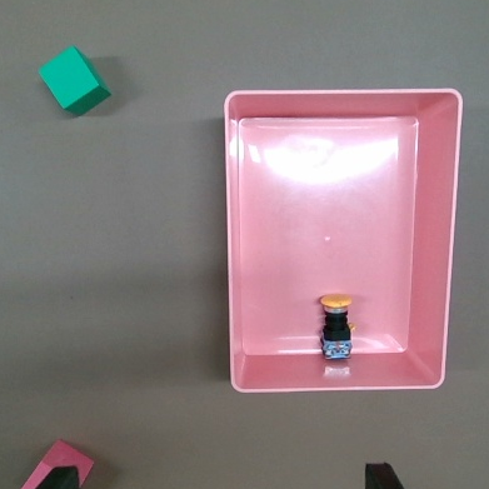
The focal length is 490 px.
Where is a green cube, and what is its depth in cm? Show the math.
Pixel: (70, 75)
Edges: (54, 96), (95, 67)
Size in pixels = sqrt((95 - 54)^2 + (96 - 67)^2) = 50 px
True size ≈ 5.5 cm
Distance = focal length * true size / size in pixels = 490 * 5.5 / 50 = 53.9 cm
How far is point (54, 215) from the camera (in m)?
0.61
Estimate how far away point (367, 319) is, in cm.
63.6
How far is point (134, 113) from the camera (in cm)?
58.1
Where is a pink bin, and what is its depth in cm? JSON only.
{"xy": [343, 175], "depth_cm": 59.5}
